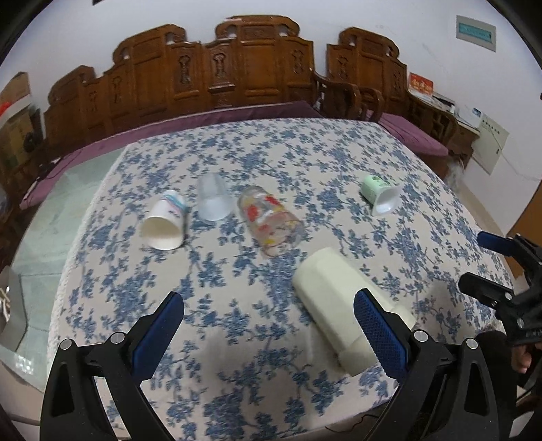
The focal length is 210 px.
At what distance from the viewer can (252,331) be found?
0.231m

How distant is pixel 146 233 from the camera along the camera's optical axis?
11.38 inches

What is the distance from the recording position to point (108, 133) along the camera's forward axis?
108.1 cm

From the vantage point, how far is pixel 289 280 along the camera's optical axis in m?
0.282

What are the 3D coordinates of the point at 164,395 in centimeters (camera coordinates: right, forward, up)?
(-12.6, 16.2, -20.4)

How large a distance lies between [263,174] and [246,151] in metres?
0.123

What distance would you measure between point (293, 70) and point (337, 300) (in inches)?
55.05

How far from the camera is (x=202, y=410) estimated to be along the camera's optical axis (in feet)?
0.516

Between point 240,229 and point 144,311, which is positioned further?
point 240,229

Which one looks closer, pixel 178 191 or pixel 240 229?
pixel 240 229

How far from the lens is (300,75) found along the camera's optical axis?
114.2 cm

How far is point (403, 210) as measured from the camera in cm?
38.6

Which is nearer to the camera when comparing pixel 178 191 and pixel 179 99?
pixel 178 191

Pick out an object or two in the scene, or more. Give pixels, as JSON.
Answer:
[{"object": "clear plastic cup", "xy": [214, 197]}]

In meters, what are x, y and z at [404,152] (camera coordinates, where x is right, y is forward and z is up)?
(0.451, 0.590, 0.238)

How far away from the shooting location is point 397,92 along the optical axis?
1.223 meters

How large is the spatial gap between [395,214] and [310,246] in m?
0.204

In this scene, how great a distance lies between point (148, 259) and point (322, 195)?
33.7 cm
